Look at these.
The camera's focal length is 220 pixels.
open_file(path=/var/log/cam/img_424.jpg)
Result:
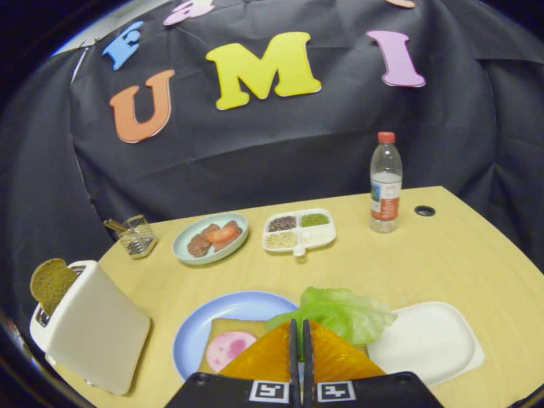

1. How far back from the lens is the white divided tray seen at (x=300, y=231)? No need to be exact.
48 cm
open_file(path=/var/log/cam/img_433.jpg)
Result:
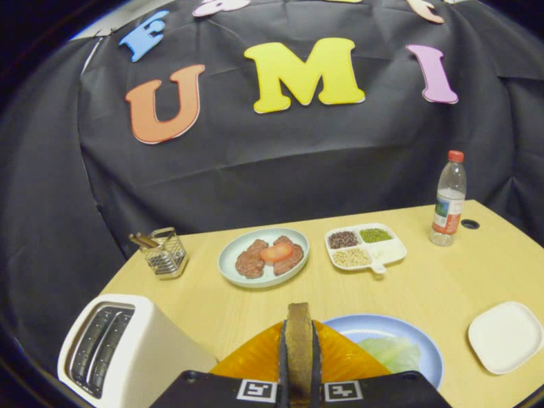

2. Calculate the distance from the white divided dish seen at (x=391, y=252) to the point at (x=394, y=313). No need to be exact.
16 cm
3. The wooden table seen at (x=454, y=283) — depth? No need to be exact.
27 cm
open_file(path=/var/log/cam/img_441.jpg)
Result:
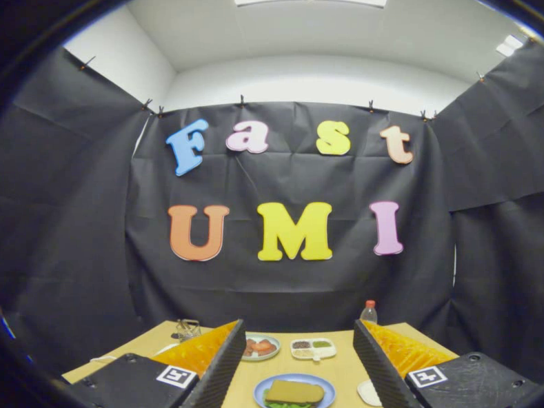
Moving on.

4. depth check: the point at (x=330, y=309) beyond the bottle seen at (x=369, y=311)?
Yes
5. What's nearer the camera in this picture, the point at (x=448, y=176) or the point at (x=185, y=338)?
The point at (x=185, y=338)
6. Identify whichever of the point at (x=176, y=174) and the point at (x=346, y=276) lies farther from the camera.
The point at (x=176, y=174)
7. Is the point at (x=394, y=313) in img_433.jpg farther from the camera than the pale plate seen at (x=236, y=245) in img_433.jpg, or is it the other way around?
The pale plate seen at (x=236, y=245) in img_433.jpg
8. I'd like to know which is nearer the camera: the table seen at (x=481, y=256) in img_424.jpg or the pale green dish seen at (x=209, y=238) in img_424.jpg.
The table
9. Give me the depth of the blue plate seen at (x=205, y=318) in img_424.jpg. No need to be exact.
29 cm
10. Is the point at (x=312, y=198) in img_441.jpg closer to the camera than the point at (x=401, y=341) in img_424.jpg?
No
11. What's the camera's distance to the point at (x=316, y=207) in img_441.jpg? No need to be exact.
106 cm
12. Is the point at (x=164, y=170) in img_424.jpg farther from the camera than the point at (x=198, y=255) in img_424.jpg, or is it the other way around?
The point at (x=164, y=170) in img_424.jpg
